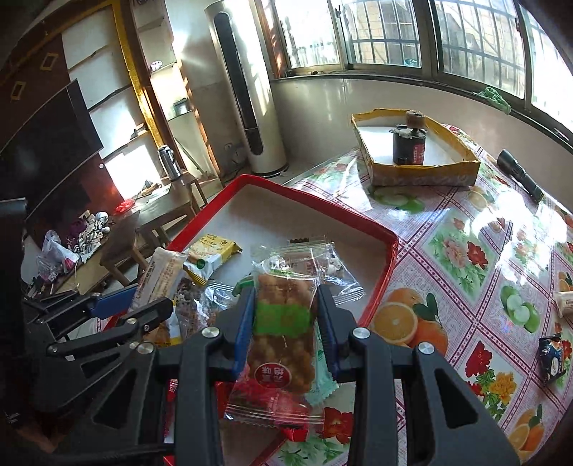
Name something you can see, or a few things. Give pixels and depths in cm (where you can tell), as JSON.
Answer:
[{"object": "black flashlight", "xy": [519, 176]}, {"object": "dark can", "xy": [408, 143], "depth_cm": 27.5}, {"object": "yellow cardboard box", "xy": [415, 176], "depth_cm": 24.6}, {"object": "green band", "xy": [283, 318]}]

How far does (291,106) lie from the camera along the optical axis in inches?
62.93

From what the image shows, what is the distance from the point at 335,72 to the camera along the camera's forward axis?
122.1cm

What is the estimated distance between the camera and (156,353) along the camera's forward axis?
62 mm

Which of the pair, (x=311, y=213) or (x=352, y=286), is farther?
(x=311, y=213)

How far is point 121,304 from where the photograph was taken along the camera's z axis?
144 mm

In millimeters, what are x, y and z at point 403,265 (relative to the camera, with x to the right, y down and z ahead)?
(118, 28, 195)

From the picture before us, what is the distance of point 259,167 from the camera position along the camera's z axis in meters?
1.90

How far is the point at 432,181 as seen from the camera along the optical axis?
24.6 centimetres

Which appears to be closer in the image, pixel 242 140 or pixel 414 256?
pixel 414 256

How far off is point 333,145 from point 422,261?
5.007 ft

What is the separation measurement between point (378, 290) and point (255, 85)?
5.783 ft

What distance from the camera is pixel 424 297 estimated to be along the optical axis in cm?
17.4

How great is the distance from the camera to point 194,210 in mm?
1125

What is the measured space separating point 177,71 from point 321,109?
119.9 cm

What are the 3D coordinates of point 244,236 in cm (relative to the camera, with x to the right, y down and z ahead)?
(-4.3, -0.1, 22.9)

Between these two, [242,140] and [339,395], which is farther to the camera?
[242,140]

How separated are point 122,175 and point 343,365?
2041mm
